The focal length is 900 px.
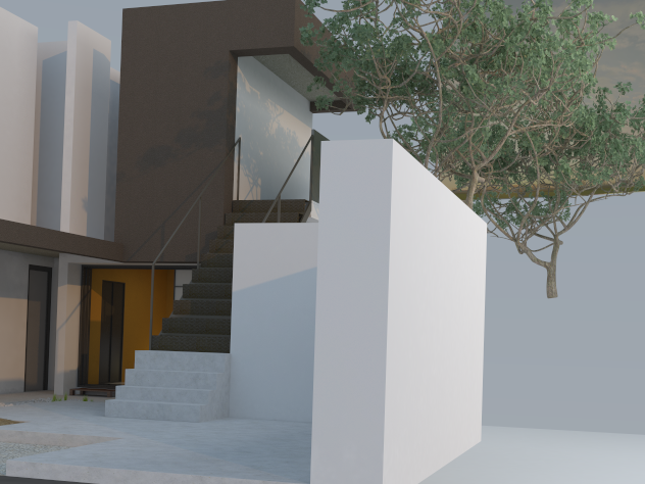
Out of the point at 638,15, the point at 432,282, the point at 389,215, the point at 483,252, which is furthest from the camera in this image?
the point at 638,15

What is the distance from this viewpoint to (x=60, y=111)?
1537cm

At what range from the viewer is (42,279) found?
48.9 ft

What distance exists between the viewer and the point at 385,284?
575 cm

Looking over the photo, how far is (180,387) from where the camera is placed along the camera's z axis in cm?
1016

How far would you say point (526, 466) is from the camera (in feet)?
40.2

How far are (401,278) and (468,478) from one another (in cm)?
578

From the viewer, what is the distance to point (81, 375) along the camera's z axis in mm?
14264

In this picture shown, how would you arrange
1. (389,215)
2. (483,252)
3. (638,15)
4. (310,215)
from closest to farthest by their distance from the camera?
(389,215), (483,252), (638,15), (310,215)

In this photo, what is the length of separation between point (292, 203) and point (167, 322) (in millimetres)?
2768

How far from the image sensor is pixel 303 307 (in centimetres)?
1017

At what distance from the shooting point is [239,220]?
12904 millimetres

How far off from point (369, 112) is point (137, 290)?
5.45 metres

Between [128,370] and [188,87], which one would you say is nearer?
[128,370]

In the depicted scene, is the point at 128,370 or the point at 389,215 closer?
the point at 389,215

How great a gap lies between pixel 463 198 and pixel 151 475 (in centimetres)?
1906

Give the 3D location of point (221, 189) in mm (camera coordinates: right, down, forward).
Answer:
(-1429, -739, 13026)

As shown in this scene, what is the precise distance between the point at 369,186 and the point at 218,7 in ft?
27.1

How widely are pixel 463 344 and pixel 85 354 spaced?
7860mm

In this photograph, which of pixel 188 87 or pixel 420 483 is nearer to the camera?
pixel 420 483

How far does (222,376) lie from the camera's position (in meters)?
10.2

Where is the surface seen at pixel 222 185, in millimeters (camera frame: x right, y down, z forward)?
(-1414, -797, 13032)

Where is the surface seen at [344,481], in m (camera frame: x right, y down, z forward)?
(0.14, 1.54, 5.69)
